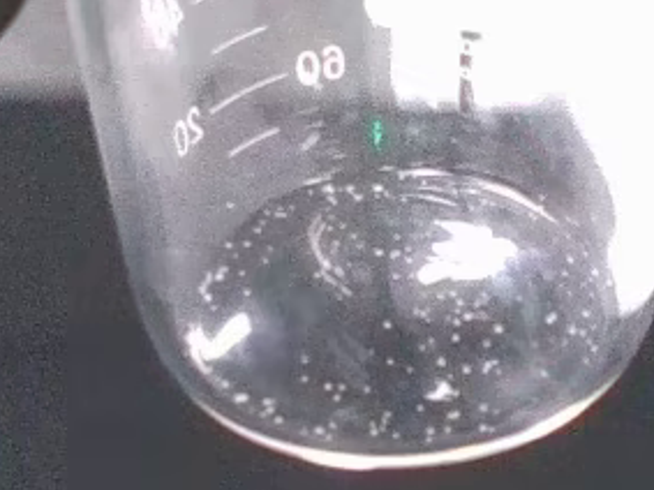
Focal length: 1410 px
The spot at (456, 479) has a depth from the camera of 55.5 cm.
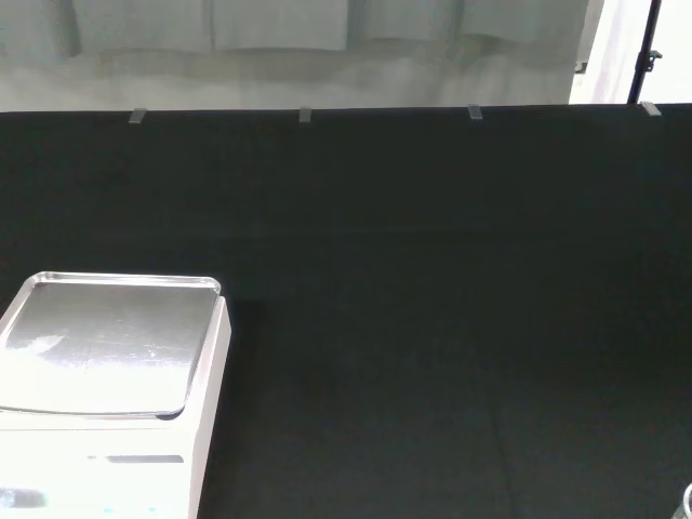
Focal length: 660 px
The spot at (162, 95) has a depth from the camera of 135.8 cm.
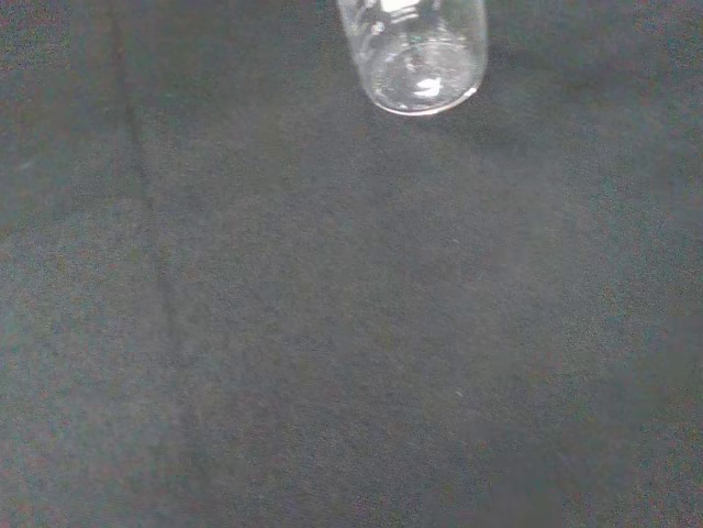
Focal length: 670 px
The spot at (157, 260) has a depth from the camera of 25.0 cm.
